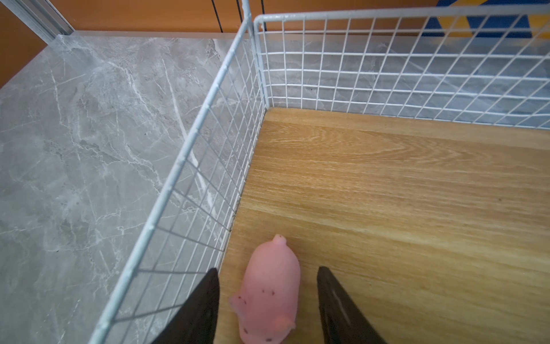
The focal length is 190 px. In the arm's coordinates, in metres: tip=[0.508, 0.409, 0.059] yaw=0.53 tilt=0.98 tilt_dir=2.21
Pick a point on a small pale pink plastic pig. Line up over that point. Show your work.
Small pale pink plastic pig: at (264, 304)
Where the gripper would land: (266, 276)
Gap right in the image ≈ -0.002 m
Gap up in the image ≈ -0.011 m
Image right, in the arm's axes = (cos(yaw), sin(yaw)) = (cos(0.53), sin(0.53)) = (0.863, 0.506)
Image up, in the arm's axes = (-sin(yaw), cos(yaw)) = (-0.506, 0.863)
Move = gap right × image right + gap up × image up = -0.002 × (0.863, 0.506) + (-0.011) × (-0.506, 0.863) = (0.004, -0.011) m
Target = tip + move = (0.508, 0.409) + (0.004, -0.011) = (0.512, 0.398) m
Distance to move = √(0.004² + (-0.011)²) = 0.012 m
Lined up to begin with (within 0.02 m)? 0.012 < 0.02, so yes
